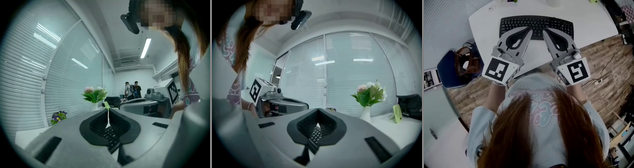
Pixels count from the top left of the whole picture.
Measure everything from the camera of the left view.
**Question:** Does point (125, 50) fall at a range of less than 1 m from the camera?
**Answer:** no

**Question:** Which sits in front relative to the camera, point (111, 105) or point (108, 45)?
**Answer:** point (111, 105)

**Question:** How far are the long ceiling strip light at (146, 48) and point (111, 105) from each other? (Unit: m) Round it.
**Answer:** 3.1

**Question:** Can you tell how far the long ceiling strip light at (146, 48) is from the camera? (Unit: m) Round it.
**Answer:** 1.8

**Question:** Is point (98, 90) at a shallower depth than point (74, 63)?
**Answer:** yes

